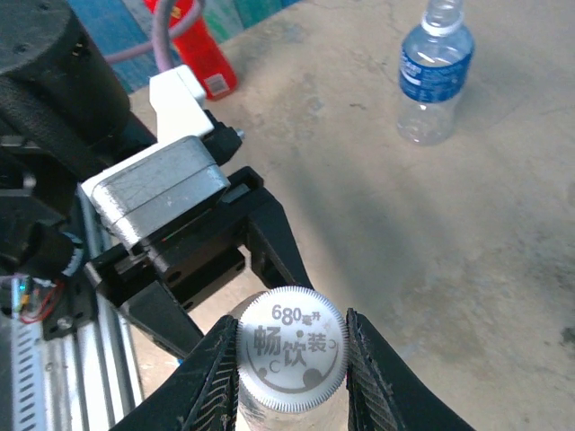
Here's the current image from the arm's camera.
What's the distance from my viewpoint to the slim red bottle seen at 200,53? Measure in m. 0.457 m.
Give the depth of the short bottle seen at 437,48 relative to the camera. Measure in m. 0.304 m.
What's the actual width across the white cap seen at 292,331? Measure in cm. 2.7 cm.
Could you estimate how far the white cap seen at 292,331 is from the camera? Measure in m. 0.087 m.
